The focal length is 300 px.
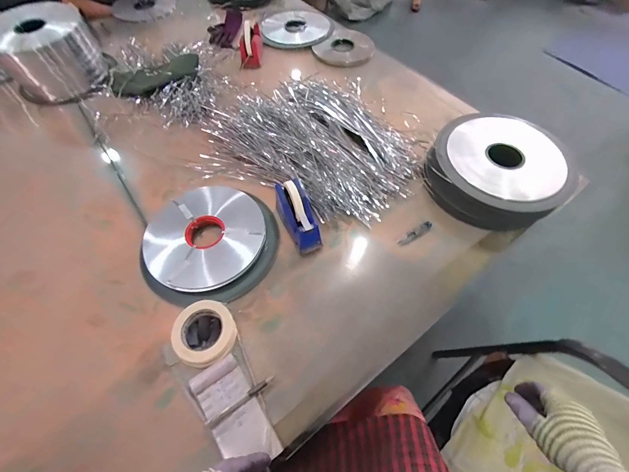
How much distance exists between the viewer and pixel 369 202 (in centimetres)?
76.2

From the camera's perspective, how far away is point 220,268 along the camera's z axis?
26.88 inches

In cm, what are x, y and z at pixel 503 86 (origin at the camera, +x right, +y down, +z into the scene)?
(140.3, -111.0, 222.7)

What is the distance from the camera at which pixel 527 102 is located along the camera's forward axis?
2101 mm

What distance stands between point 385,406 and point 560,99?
7.810 feet

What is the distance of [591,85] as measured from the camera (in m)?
1.886

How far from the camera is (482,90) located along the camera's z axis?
7.384ft

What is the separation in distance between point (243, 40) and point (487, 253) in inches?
39.86

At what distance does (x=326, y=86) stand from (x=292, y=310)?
700 millimetres

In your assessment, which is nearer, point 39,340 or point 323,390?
point 323,390

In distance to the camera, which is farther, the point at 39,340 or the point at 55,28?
the point at 55,28

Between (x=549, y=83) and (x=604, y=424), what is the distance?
2.270 m

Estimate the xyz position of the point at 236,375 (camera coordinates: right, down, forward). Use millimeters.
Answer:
(-146, 261, 561)

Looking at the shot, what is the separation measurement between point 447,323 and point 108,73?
1.615m

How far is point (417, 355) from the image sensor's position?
1.277 meters

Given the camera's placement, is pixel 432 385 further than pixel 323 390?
Yes

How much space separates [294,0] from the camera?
140.7 centimetres

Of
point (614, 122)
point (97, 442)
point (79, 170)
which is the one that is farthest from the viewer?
point (614, 122)

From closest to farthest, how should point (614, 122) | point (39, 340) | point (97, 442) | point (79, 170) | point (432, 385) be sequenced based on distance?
point (97, 442) < point (39, 340) < point (79, 170) < point (432, 385) < point (614, 122)

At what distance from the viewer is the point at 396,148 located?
805mm

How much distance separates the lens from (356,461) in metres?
0.552

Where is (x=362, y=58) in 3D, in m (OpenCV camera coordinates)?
(0.181, -0.668, 1.130)

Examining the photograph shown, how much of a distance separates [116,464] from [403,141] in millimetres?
928
